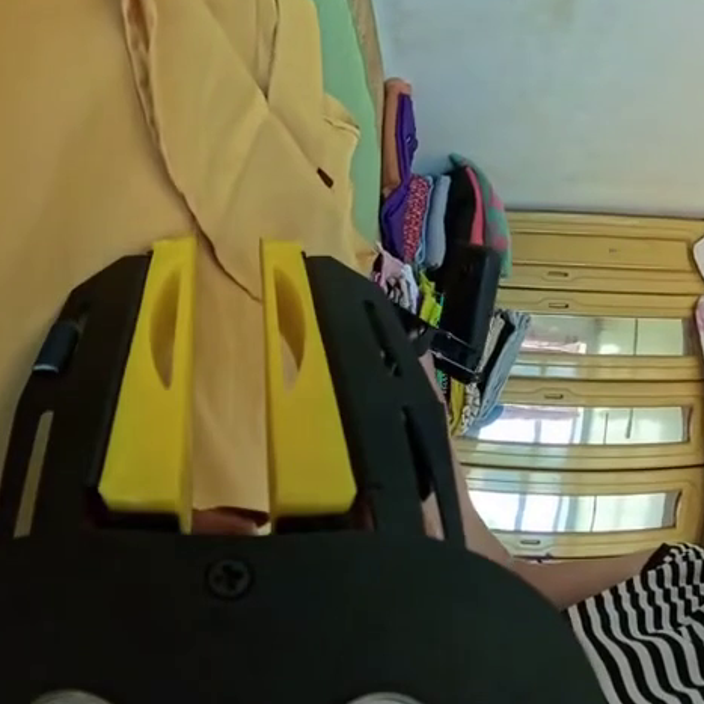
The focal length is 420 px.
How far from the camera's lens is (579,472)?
2134mm

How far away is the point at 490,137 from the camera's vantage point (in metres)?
1.651

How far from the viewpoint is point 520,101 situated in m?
1.382

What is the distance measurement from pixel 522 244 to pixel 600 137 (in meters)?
0.777

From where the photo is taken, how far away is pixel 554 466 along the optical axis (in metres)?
2.162

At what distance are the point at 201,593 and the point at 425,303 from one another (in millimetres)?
1154

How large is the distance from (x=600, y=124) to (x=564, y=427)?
1.459m

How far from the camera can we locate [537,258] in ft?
7.274

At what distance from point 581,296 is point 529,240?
41.2 centimetres

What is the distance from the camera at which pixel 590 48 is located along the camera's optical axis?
105.6 cm

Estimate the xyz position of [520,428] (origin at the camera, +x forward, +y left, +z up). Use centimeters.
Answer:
(221.8, -90.0, -42.4)

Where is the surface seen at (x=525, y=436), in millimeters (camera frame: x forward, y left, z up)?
(2206, -923, -463)

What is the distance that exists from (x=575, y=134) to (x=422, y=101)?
70.6cm

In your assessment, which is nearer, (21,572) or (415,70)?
(21,572)

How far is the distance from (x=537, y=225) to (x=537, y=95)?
1006mm

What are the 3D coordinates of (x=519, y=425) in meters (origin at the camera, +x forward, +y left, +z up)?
(2.221, -0.892, -0.408)

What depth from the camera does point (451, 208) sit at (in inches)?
71.18

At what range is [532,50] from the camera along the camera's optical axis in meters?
1.108

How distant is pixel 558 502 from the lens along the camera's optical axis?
7.034 ft

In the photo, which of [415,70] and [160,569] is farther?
[415,70]
